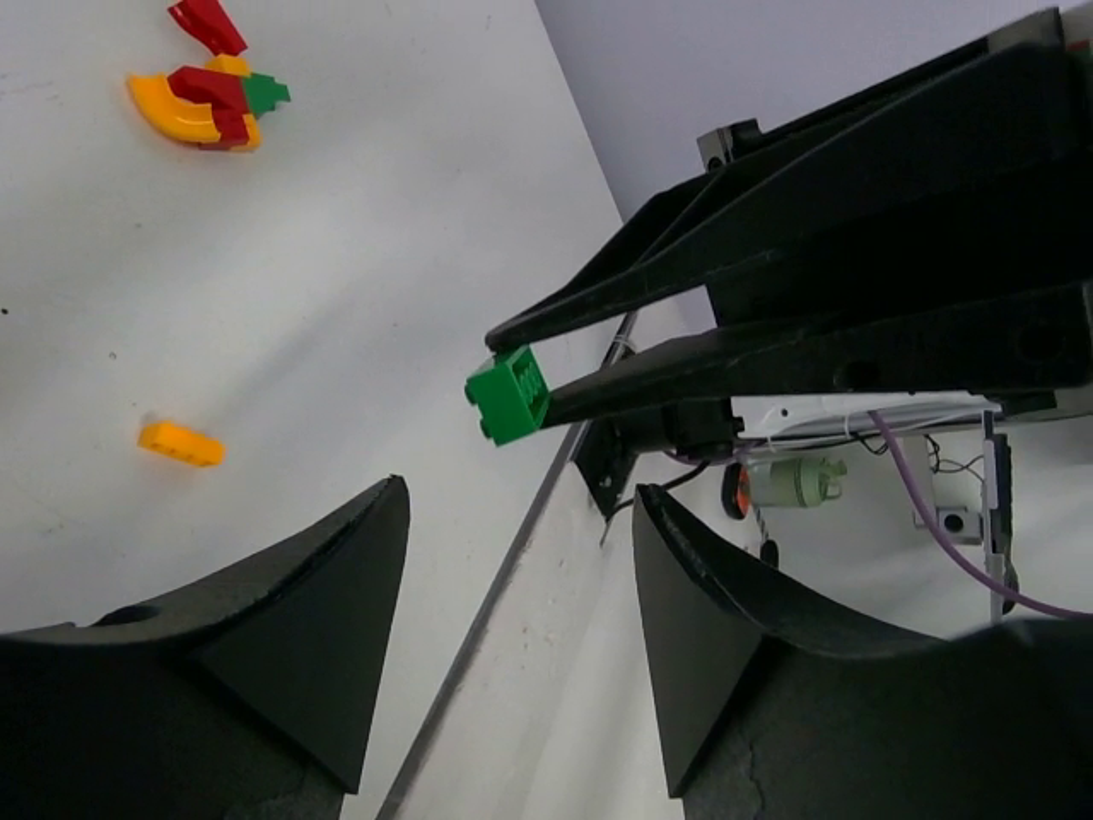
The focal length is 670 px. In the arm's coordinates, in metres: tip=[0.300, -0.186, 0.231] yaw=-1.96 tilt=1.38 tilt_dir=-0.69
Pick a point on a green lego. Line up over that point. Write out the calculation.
Green lego: pixel (506, 388)
Spot straight below the gripper: (67, 552)
Gap right in the picture ≈ -0.008 m (measured in the arm's xy plane; from this camera angle, the point appears right of the landing spot)
Gap up in the picture ≈ 0.022 m
Picture right, in the arm's axes = (cos(yaw), sin(yaw)) = (cos(-1.96), sin(-1.96)) = (-0.379, -0.925)
Picture up, in the arm's axes = (-sin(yaw), cos(yaw)) = (0.925, -0.379)
Move = gap right · picture right + gap up · picture up = -0.008 · (-0.379, -0.925) + 0.022 · (0.925, -0.379) = (0.023, -0.001) m
Goal = tip + move = (0.300, -0.186) + (0.023, -0.001) = (0.323, -0.187) m
Distance to move = √(0.023² + (-0.001)²) = 0.023 m
Lined up before moving (within 0.02 m)? 0.023 ≥ 0.02, so no
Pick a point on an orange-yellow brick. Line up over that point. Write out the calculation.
Orange-yellow brick: pixel (168, 439)
Spot straight below the gripper: (67, 552)
Gap right in the picture ≈ 0.024 m
Gap up in the picture ≈ 0.051 m
Picture right, in the arm's axes = (cos(yaw), sin(yaw)) = (cos(-1.96), sin(-1.96)) = (-0.379, -0.925)
Picture up, in the arm's axes = (-sin(yaw), cos(yaw)) = (0.925, -0.379)
Move = gap right · picture right + gap up · picture up = 0.024 · (-0.379, -0.925) + 0.051 · (0.925, -0.379) = (0.038, -0.042) m
Goal = tip + move = (0.300, -0.186) + (0.038, -0.042) = (0.338, -0.228) m
Distance to move = √(0.038² + (-0.042)²) = 0.057 m
Lined up before moving (within 0.02 m)? 0.057 ≥ 0.02, so no
